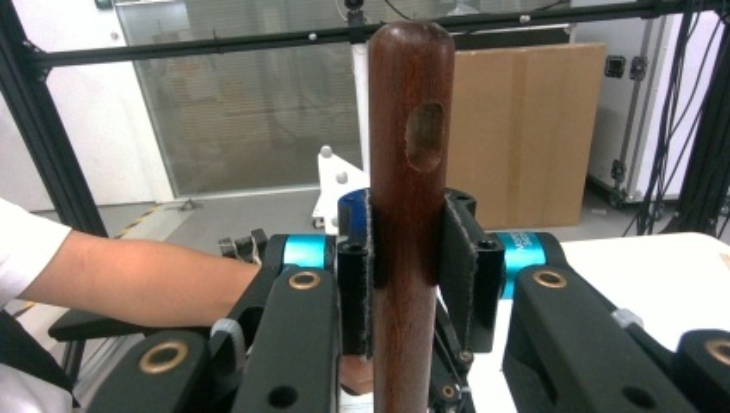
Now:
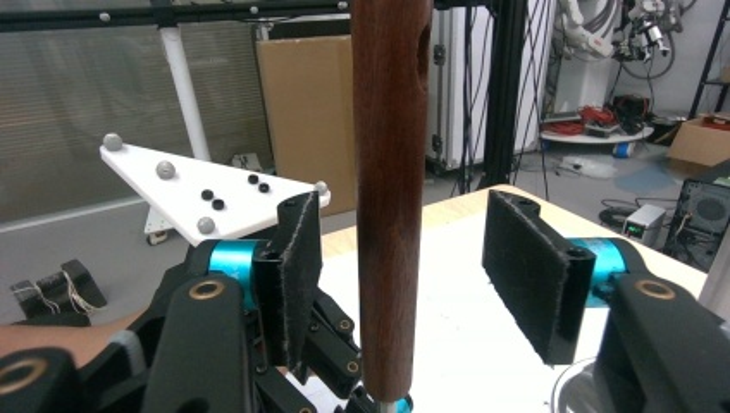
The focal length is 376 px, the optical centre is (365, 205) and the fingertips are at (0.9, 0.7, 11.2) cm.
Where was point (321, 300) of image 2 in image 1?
[446, 327]
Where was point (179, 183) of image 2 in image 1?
[347, 186]
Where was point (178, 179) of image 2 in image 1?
[347, 184]
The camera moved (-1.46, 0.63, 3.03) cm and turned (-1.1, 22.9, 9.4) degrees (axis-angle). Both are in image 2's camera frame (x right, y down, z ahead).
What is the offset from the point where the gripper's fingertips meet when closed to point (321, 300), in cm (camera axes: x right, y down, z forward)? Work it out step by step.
Match in image 1: (446, 327)
Lens distortion: too large to triangulate
Depth ≈ 18.4 cm
Right of the camera = (x - centre x) × depth / focal length = (321 - 365) × 18.4 / 376 = -2.2 cm
Down from the camera = (y - centre y) × depth / focal length = (300 - 205) × 18.4 / 376 = 4.6 cm
From the fingertips = (right, down, depth) - fingertips = (-2.2, 4.6, 18.4) - (0.9, 0.7, 11.2) = (-3.1, 3.9, 7.2) cm
Would the fingertips close on that exact spot? no
